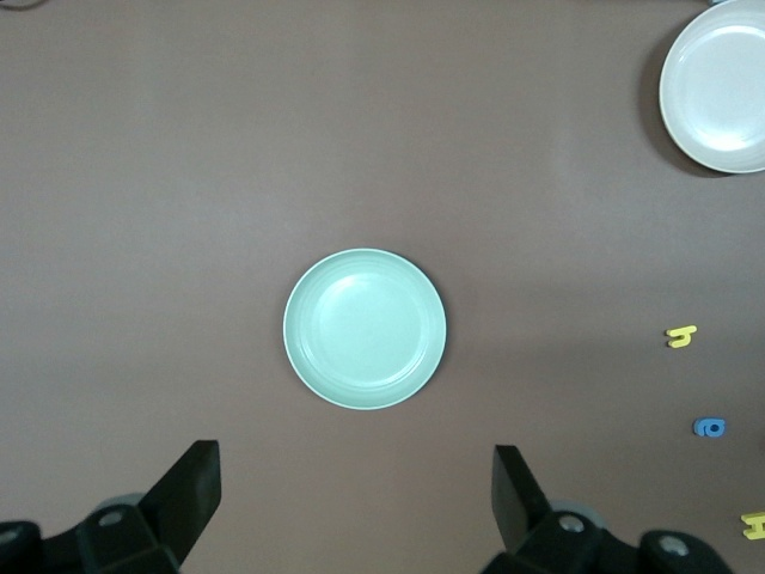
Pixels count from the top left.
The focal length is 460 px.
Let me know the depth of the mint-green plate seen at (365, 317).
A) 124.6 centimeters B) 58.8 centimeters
B
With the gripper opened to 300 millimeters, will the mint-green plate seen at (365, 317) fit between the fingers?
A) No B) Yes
B
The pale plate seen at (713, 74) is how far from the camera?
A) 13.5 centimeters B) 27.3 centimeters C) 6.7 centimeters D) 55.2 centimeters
D
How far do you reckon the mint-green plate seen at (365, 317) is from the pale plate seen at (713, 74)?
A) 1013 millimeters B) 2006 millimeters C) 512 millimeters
C
